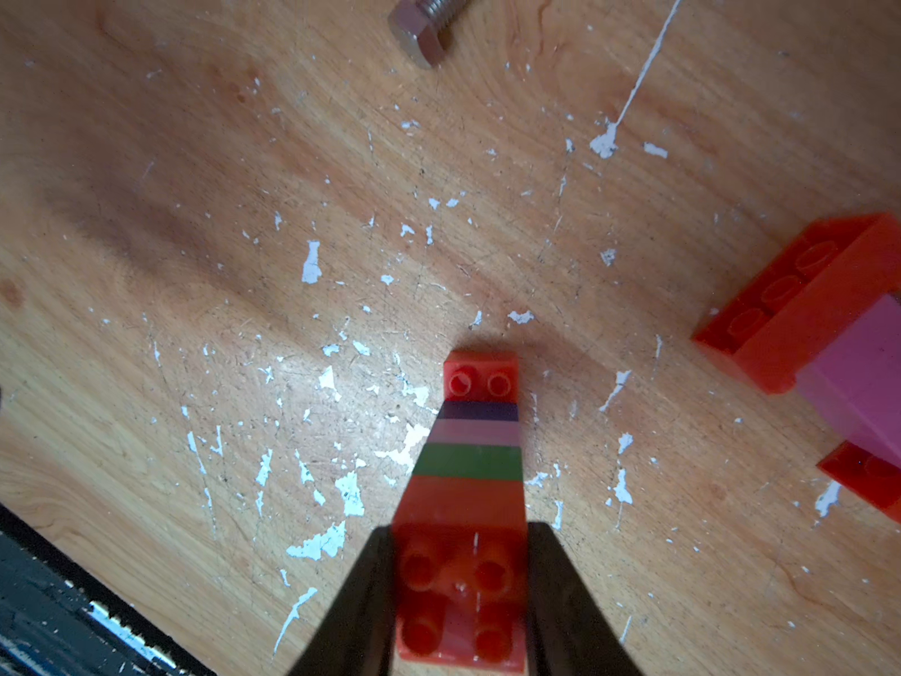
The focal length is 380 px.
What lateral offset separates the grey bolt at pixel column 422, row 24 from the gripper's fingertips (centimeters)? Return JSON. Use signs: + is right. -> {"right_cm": -1.5}
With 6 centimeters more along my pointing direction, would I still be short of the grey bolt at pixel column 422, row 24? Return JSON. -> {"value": true}
